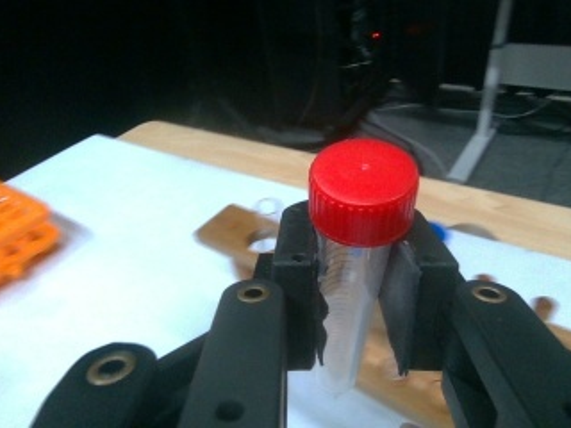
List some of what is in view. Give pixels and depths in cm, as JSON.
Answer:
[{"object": "red cap", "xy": [364, 191], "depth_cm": 6.5}, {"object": "wooden rack", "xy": [227, 229], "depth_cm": 24.8}]

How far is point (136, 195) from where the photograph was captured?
459mm

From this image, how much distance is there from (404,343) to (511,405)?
3.1 centimetres

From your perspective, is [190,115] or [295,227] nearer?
[295,227]

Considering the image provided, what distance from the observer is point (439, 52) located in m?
1.448

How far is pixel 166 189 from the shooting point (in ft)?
1.506

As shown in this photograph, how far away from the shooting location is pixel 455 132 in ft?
5.541

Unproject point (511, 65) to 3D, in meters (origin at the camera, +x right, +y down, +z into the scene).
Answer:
(0.845, -0.558, 1.390)

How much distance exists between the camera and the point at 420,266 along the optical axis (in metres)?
0.069

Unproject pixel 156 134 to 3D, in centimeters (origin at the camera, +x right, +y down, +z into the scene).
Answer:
(-20.4, -12.6, 63.0)

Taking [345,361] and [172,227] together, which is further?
[172,227]

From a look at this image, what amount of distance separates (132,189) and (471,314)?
462 millimetres

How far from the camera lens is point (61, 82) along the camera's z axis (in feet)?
3.727

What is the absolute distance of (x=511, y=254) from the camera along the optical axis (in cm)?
30.6

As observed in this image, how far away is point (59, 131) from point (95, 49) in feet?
0.921

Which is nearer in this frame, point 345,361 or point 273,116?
point 345,361

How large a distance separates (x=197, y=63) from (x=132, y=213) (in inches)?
49.58

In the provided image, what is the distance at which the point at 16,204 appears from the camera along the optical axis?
388mm
